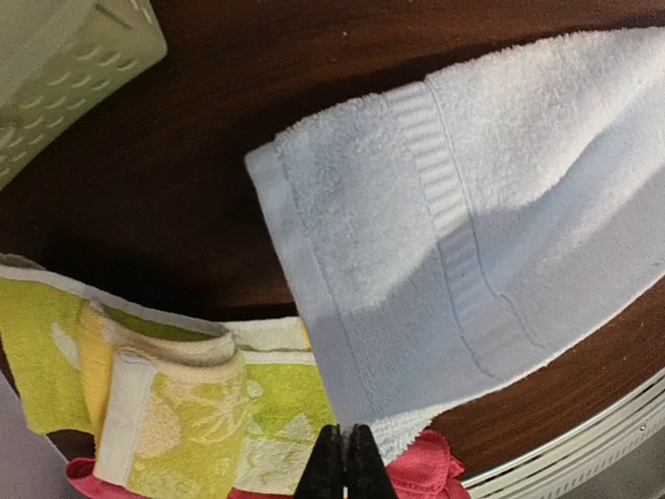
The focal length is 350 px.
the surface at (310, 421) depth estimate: 0.18 metres
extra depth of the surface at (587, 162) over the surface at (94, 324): 0.03 metres
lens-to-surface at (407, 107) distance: 0.14 metres
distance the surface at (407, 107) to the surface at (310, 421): 0.17 metres
